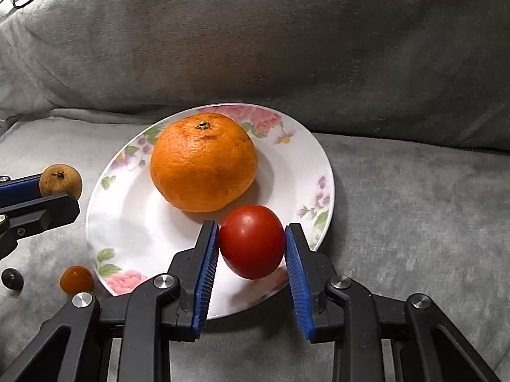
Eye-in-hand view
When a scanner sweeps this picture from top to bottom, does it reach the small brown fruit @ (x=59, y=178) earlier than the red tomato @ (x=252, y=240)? yes
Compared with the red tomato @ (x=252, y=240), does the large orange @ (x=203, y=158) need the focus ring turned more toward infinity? yes
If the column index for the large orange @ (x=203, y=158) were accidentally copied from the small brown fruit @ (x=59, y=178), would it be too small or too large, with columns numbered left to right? too small
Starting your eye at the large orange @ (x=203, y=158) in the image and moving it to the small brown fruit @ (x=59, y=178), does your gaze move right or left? left
